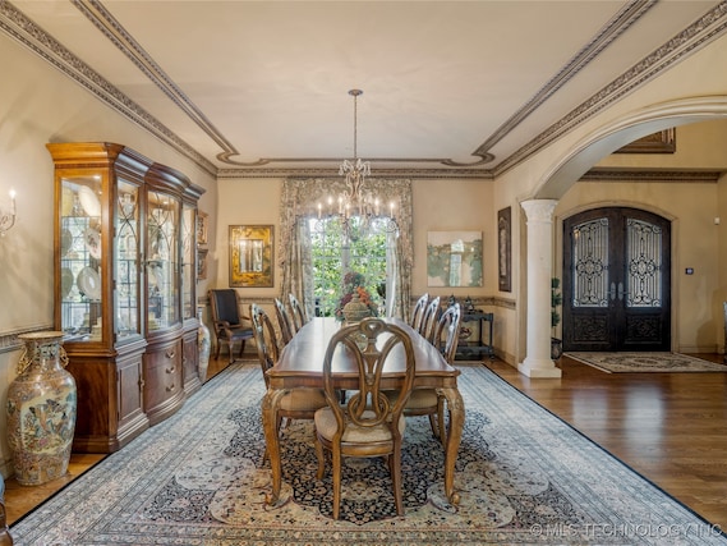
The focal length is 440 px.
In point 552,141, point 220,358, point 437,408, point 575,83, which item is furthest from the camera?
point 220,358

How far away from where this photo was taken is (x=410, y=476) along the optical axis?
280 centimetres

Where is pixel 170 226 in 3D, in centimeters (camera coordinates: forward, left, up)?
(418, 184, 44)

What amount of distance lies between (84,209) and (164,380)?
1.62 m

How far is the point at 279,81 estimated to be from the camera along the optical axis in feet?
12.1

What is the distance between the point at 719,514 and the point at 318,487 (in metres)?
2.20

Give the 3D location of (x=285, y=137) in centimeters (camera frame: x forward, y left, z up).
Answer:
(530, 94, 163)

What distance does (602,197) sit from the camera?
731 cm

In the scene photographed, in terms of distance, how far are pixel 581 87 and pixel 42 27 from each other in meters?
4.10

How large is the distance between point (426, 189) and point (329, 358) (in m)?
5.20

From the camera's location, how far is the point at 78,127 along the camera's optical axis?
3.42 metres

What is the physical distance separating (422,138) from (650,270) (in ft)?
16.0

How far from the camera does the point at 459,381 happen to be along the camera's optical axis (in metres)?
5.22

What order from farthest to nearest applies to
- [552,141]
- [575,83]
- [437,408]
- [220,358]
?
1. [220,358]
2. [552,141]
3. [575,83]
4. [437,408]

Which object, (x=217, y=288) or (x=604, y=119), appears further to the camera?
(x=217, y=288)

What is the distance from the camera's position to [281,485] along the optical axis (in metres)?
2.68

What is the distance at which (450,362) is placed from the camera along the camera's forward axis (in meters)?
3.17

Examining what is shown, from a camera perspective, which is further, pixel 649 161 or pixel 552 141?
pixel 649 161

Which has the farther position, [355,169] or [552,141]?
[552,141]

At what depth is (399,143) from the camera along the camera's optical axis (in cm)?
560

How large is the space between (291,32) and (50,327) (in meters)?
2.64

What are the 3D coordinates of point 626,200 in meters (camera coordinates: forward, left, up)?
(7.35, -4.32, 1.20)

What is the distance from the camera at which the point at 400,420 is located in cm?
256
